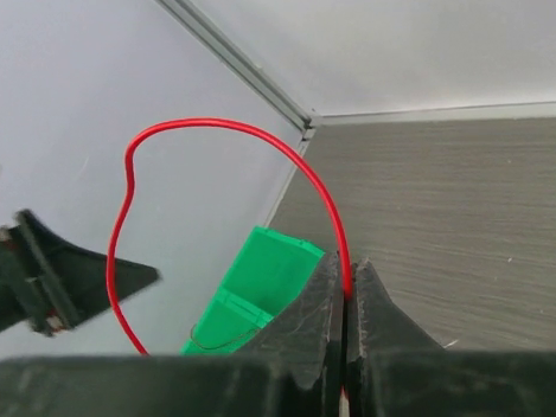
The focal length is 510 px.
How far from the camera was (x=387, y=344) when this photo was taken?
8.3 centimetres

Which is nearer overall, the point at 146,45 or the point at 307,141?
the point at 146,45

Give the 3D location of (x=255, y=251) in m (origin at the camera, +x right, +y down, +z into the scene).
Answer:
(-0.032, 0.068, 0.828)

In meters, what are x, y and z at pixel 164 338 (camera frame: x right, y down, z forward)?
(-0.195, 0.228, 0.939)

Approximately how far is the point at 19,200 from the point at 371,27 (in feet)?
1.822

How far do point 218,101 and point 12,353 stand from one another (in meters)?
0.514

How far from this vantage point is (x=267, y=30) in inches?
33.39

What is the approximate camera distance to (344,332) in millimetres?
92

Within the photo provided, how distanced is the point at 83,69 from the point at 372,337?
828 millimetres

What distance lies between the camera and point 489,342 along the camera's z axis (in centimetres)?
55.0

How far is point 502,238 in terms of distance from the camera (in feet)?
1.975

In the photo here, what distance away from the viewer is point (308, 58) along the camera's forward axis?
0.864 meters

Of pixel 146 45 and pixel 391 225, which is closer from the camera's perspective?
pixel 391 225

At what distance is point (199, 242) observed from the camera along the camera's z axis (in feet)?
3.160

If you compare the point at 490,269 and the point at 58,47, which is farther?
the point at 58,47

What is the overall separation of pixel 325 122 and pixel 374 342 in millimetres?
938

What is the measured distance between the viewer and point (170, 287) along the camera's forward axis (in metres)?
0.936
